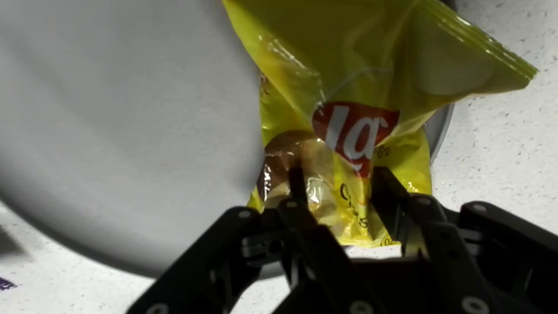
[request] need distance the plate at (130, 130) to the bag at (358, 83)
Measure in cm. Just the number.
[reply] 13.2
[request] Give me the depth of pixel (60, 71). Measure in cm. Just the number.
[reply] 16.2
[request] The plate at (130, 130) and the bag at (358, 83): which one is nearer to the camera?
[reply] bag
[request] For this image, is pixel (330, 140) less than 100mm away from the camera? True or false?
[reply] false
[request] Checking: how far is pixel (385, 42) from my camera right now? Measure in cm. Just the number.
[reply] 11.9
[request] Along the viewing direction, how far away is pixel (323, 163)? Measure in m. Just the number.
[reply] 0.159
